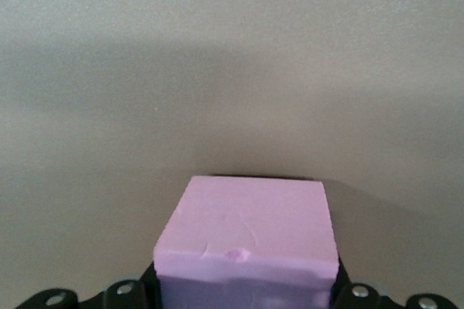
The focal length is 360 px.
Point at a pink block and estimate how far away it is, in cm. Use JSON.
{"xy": [247, 254], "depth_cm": 11.7}
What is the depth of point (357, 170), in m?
0.175
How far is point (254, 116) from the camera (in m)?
0.169
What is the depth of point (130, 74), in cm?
16.6
